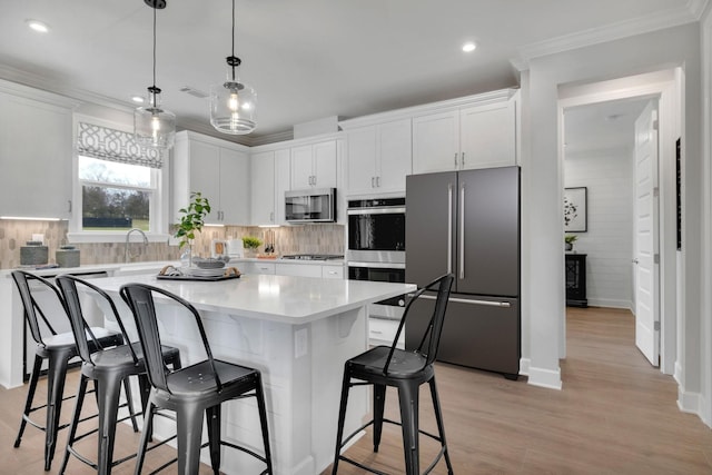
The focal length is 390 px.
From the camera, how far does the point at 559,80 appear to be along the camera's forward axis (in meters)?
3.11

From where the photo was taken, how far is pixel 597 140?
243 inches

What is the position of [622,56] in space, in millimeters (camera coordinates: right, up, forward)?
(1950, 1327, 2883)

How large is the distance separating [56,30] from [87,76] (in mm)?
902

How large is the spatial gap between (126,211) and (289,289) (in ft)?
11.3

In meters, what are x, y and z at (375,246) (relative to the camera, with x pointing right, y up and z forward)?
(0.21, -0.09, 4.19)

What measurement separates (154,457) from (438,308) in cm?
177

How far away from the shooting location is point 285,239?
567 cm

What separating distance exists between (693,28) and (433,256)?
2.44 meters

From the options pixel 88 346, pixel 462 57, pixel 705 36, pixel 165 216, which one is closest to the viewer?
pixel 88 346

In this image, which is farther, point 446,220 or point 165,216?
point 165,216

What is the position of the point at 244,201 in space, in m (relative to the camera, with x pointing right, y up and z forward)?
(-1.57, 0.50, 5.54)

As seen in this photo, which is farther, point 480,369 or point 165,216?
point 165,216

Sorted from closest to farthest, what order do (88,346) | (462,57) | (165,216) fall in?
(88,346)
(462,57)
(165,216)

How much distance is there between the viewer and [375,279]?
13.6 feet

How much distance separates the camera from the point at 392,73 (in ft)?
12.2

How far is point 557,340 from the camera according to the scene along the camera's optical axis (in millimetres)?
3109

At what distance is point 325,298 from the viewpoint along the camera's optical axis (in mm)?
1793

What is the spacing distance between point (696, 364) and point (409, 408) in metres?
2.31

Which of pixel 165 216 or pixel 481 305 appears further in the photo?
pixel 165 216

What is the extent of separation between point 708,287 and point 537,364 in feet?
4.07

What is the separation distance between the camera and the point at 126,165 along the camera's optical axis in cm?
461

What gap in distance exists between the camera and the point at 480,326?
339 cm
